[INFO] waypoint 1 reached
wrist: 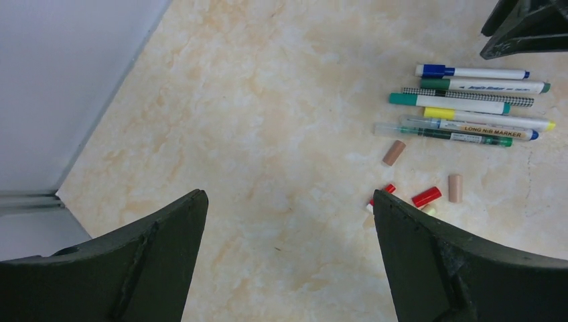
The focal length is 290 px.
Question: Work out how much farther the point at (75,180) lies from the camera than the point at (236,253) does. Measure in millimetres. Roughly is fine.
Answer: 114 mm

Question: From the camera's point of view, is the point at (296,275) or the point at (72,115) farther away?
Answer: The point at (72,115)

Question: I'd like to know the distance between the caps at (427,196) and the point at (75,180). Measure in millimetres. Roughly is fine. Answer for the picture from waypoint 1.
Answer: 571 mm

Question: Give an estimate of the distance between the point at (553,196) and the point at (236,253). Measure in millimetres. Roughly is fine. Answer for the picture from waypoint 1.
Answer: 371 mm

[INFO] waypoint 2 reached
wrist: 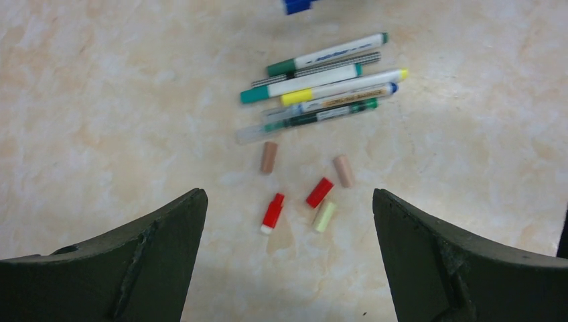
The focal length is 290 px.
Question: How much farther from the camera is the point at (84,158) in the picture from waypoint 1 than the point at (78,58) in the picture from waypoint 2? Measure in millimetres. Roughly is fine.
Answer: 176 mm

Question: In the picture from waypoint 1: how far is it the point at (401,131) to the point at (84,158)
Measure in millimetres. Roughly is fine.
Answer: 527 mm

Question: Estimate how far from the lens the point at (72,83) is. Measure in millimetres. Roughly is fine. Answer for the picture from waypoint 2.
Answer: 333 mm

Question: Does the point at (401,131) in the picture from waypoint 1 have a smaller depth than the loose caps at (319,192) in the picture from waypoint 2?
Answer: No

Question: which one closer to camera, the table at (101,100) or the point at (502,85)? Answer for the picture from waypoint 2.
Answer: The point at (502,85)

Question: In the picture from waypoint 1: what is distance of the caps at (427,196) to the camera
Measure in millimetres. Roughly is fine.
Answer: 323 mm

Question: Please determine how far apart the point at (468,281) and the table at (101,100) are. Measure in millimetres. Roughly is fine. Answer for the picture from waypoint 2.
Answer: 376 mm

